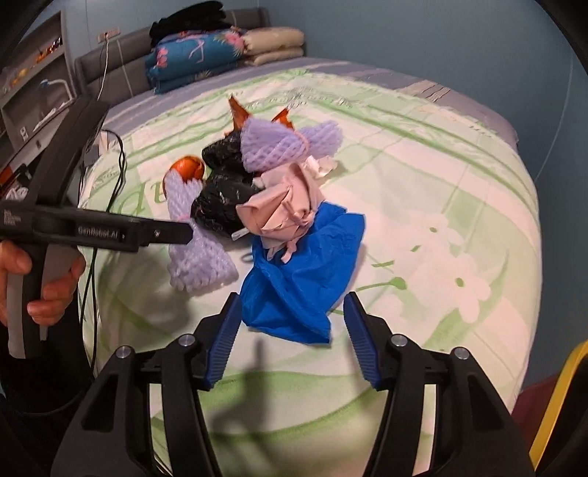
- How far is the blue plastic bag @ (x=305, y=279) from where the picture was taken?
1) 34.1 centimetres
2) 50.2 centimetres
3) 15.7 centimetres
4) 23.1 centimetres
- 3
- How far is the spot at pixel (x=376, y=228) from me, looking through this camera?
1) 45.7 centimetres
2) 21.0 centimetres
- 2
- What's the depth to the spot at pixel (x=186, y=354)?
1) 6.7 centimetres
2) 11.0 centimetres
3) 4.0 centimetres
4) 18.1 centimetres
- 1
- how far apart the spot at pixel (x=119, y=219) and the blue plastic bag @ (x=305, y=279)
1) 19.3 centimetres
2) 5.8 centimetres
3) 8.6 centimetres
4) 12.9 centimetres
- 4
- Give me the direct distance from the spot at pixel (x=321, y=150) to the spot at pixel (x=289, y=248).
1) 10.0 centimetres
2) 14.5 centimetres
- 2
